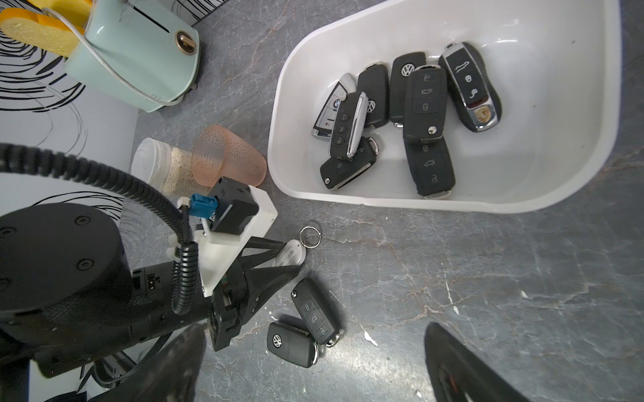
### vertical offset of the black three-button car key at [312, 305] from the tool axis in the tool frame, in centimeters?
11.8 cm down.

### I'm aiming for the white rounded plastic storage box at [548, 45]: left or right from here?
Right.

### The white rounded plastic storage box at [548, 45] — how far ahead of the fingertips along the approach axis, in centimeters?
13.9 cm.

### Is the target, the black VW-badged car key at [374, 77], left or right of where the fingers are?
Right.

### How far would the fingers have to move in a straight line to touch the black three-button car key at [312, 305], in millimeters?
162 mm.

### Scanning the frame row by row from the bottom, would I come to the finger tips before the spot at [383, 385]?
No.

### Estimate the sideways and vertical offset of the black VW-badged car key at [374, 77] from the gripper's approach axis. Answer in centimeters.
6.1 cm right and 9.0 cm up.

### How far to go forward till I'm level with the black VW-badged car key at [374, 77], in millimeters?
208 mm.

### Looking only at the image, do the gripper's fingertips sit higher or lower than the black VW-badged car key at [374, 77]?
Lower.

